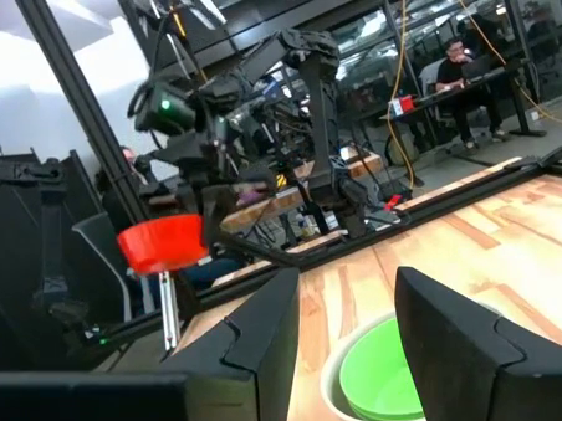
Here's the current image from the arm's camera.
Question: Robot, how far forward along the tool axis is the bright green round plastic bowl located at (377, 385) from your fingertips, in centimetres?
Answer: about 17.2 cm

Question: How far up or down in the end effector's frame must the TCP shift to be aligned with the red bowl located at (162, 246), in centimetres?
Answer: 14.8 cm down

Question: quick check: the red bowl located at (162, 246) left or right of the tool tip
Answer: left

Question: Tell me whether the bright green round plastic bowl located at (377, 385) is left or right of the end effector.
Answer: right

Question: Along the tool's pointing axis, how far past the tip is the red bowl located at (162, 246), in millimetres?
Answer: about 359 mm

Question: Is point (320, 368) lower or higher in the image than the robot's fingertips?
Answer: lower

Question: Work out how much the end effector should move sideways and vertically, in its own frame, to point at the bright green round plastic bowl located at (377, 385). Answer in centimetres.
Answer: 4.0 cm right, 19.0 cm down

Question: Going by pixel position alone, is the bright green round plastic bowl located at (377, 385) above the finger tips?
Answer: no

